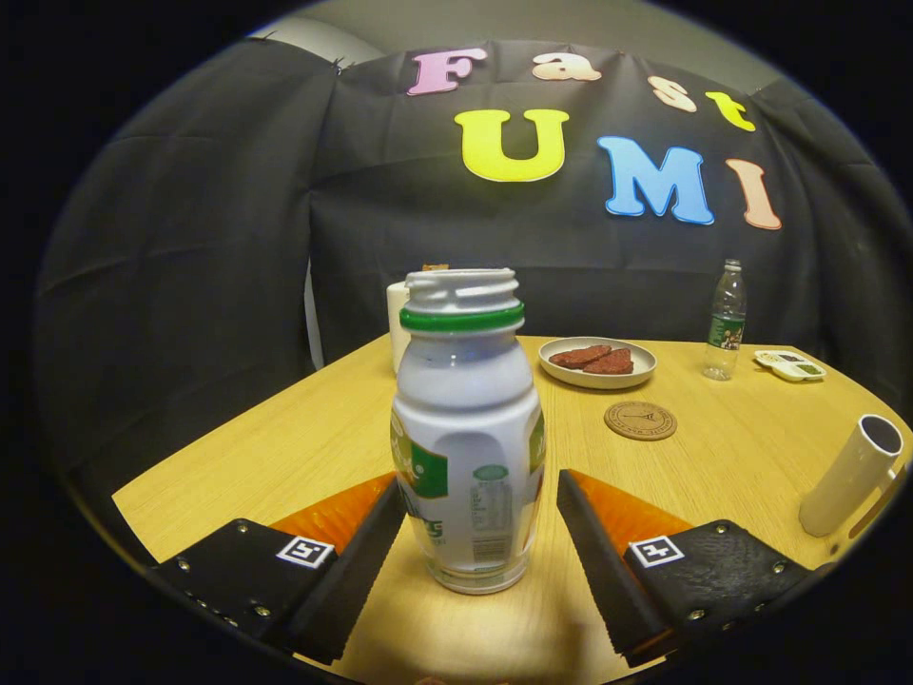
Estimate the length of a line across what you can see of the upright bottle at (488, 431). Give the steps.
Physical span ≈ 5.5 cm
Opposite edges: (390, 433), (544, 430)
Span in the image = √((544 − 390)² + (433 − 430)²) = 154 px
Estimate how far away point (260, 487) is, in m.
0.208
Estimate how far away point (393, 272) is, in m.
0.759
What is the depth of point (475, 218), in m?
0.690
